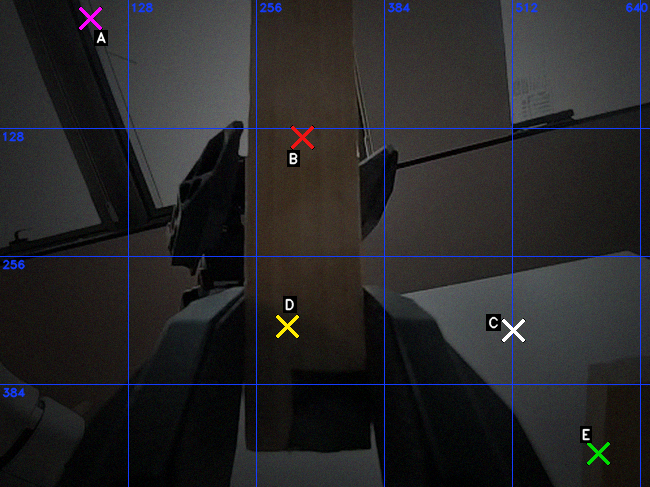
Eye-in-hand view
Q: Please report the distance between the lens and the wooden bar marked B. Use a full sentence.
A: The range from the camera to the wooden bar marked B is 10.7 cm.
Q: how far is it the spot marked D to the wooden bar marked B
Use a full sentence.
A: The actual distance between the spot marked D and the wooden bar marked B is close to 5.0 cm.
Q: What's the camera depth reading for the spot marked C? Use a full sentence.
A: The range from the camera to the spot marked C is 63.9 cm.
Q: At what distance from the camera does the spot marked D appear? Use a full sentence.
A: The distance from the camera to the spot marked D is 9.5 cm.
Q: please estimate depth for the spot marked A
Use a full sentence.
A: Looking through the camera, the spot marked A is about 155.9 cm away.
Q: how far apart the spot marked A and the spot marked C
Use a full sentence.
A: The direct distance between the spot marked A and the spot marked C works out to 180.9 cm.
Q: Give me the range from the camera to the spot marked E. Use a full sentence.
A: The spot marked E is at a depth of 17.3 cm.
